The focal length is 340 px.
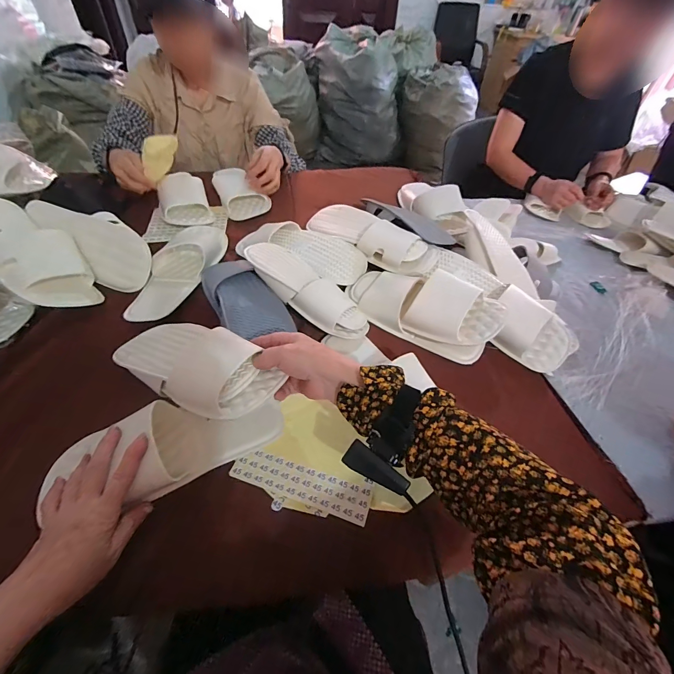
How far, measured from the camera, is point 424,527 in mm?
562

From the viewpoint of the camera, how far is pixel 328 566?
550mm

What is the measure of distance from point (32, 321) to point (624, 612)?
775 mm

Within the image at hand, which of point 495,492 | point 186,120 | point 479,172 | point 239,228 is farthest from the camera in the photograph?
point 479,172

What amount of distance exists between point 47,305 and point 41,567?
41.5 centimetres

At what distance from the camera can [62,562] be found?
0.29m

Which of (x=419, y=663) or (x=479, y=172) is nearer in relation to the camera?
(x=419, y=663)

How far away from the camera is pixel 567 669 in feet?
0.57

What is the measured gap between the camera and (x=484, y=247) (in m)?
0.63

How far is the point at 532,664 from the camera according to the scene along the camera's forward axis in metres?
0.18

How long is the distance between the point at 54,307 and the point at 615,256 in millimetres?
1347

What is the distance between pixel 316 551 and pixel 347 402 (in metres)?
0.36

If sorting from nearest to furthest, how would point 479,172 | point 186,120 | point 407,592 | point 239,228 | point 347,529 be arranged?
point 407,592 < point 347,529 < point 239,228 < point 186,120 < point 479,172

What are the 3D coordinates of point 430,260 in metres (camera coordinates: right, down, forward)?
(0.176, -0.143, 0.635)

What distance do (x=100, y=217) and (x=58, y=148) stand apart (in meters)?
0.92

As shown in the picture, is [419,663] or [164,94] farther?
[164,94]

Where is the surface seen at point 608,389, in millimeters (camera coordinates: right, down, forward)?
(523, 100, 650)

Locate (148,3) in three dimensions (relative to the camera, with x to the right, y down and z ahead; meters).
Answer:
(-0.442, -0.785, 0.795)

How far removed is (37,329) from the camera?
548 millimetres

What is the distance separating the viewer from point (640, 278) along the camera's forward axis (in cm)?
84.9

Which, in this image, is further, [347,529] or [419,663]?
[347,529]

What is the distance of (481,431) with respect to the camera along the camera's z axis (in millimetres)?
295

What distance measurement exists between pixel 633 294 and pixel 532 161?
29.70 inches
